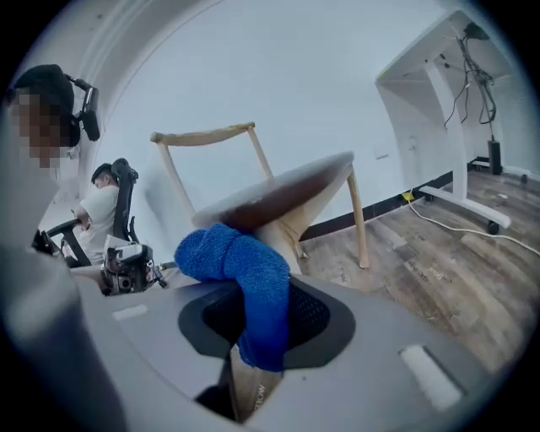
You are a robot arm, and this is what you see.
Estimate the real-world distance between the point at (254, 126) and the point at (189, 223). ~84.5 cm
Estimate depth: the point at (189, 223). ~90.9 cm
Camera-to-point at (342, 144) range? ~57.4 cm
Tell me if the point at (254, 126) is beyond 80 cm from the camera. no
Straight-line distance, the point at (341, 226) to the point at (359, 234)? ~34.6 cm
